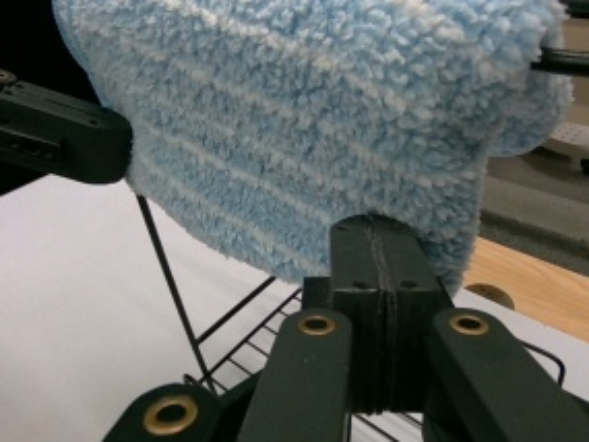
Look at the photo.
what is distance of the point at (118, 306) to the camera 16.4 in
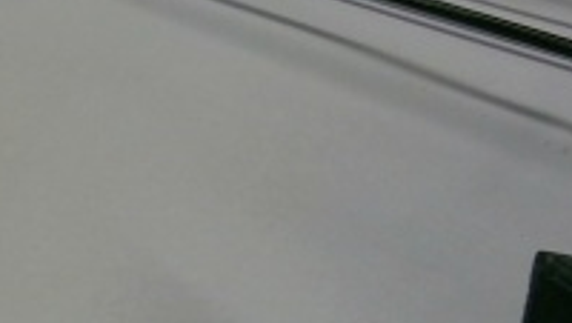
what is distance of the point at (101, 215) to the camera 6.7 in
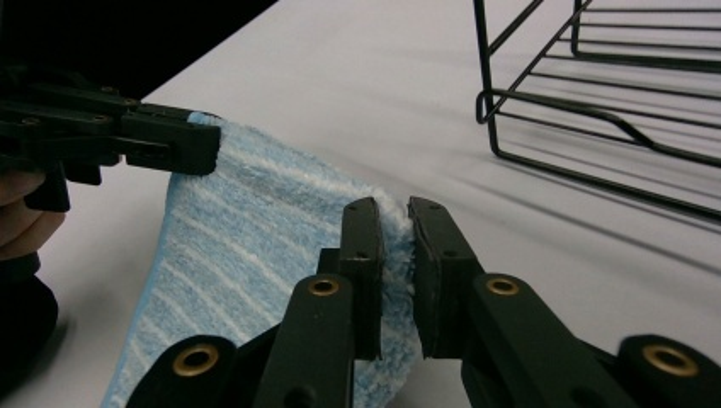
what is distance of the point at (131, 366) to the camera 7.4 in
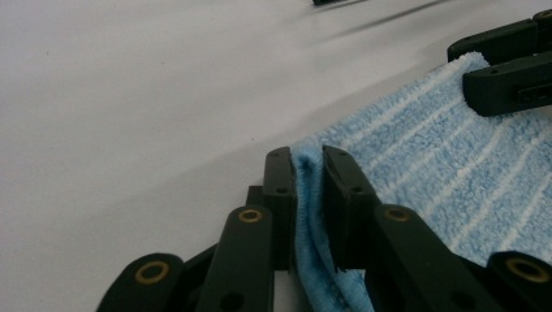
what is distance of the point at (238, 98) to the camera 5.1 in
